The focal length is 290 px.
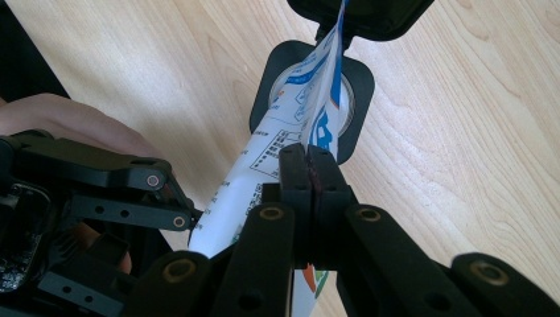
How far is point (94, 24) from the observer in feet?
0.856

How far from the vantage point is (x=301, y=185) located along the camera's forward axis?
0.080m

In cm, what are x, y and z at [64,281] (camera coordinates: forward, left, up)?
(12.6, 9.5, -5.5)

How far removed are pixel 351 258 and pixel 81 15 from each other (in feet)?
1.037

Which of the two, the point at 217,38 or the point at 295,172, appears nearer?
the point at 295,172

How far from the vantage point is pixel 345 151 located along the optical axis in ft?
0.629

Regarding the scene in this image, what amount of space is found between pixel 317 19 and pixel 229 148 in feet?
0.469

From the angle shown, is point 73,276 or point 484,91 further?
point 484,91

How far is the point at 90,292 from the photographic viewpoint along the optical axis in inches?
5.11

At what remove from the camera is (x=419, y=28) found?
268 mm

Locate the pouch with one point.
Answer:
(291, 126)

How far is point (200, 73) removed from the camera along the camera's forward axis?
10.46 inches

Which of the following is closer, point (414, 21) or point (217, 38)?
point (414, 21)

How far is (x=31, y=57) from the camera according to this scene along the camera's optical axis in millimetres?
280

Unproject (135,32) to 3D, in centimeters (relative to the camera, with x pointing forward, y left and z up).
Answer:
(26.2, 13.2, 11.6)

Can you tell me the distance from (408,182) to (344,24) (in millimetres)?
172

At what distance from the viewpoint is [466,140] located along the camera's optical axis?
0.907 feet

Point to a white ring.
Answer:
(348,110)

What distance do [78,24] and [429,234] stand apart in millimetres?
388
